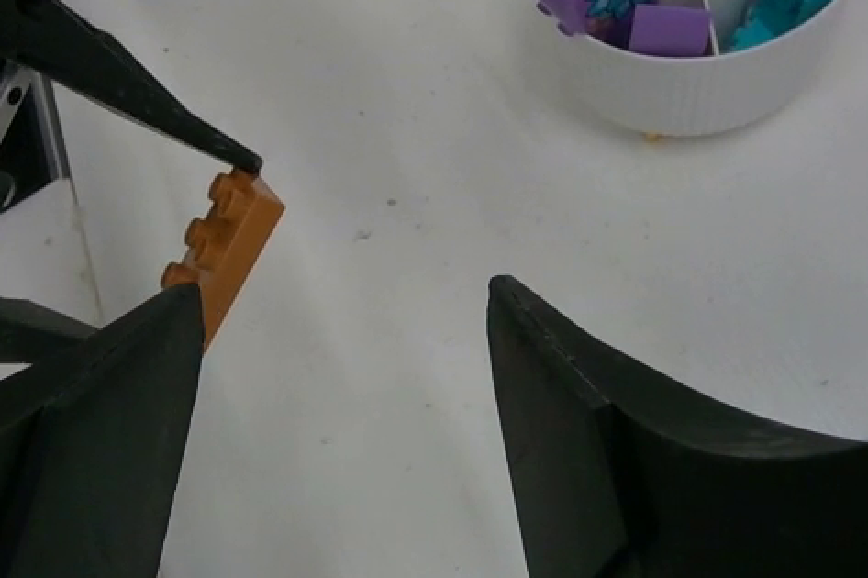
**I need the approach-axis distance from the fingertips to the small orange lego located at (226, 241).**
Still 44 mm.

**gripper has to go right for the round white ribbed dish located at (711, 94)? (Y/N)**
Y

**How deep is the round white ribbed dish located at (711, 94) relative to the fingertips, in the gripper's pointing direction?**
174 mm or so.

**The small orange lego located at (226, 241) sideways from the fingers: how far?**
It comes to 36 mm to the left.

